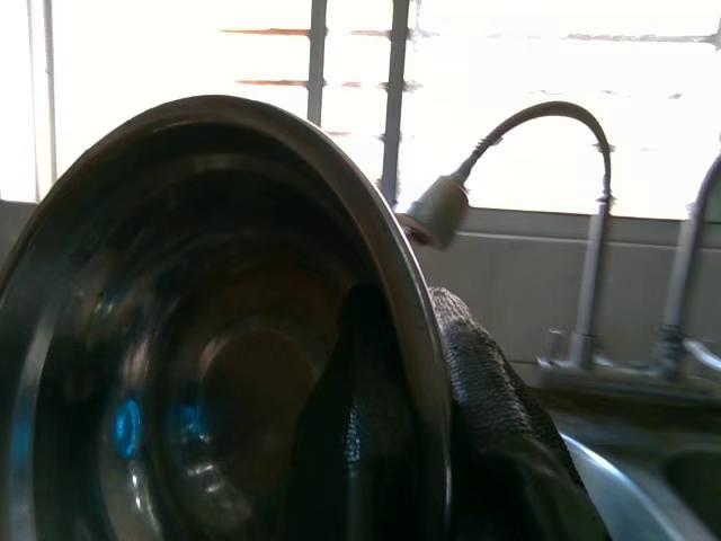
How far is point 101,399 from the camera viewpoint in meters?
0.139

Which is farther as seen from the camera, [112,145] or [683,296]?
[683,296]

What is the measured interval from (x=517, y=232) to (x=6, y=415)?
1.745 feet

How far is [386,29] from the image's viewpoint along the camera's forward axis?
0.613 meters

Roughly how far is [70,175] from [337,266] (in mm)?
73

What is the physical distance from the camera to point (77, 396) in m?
0.137

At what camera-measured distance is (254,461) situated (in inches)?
5.10

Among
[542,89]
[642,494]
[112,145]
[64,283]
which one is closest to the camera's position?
[112,145]

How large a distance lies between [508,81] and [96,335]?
60.3cm

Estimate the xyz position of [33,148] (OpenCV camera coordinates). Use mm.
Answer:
(-511, -177, 703)

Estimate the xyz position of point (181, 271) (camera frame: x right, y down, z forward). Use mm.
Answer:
(-56, 2, 139)

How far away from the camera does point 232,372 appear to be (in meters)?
0.137

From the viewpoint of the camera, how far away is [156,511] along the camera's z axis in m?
0.134

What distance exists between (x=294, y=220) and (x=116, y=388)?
0.080 metres

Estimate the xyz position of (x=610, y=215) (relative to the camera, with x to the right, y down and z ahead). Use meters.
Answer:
(0.234, -0.045, 0.436)

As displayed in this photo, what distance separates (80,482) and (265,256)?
86 mm

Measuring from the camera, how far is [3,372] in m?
0.126

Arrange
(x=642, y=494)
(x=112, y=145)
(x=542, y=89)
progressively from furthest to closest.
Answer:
(x=542, y=89) → (x=642, y=494) → (x=112, y=145)

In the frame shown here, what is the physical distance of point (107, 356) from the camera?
0.460ft

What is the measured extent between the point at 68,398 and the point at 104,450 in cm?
1.9

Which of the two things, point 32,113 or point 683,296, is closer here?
point 683,296

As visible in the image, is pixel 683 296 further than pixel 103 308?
Yes

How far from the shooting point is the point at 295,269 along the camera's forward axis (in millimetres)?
129
